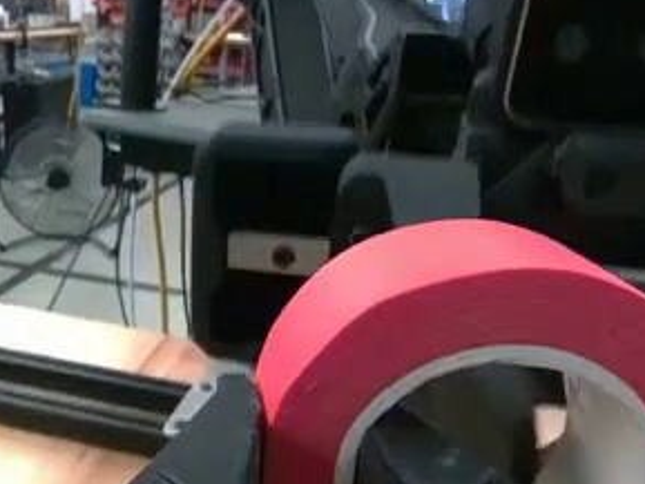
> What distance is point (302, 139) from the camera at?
17.1 cm
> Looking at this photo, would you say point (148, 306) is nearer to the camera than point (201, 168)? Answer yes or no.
No
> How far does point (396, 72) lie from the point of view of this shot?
27.3 cm
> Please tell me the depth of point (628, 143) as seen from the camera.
18.2 cm
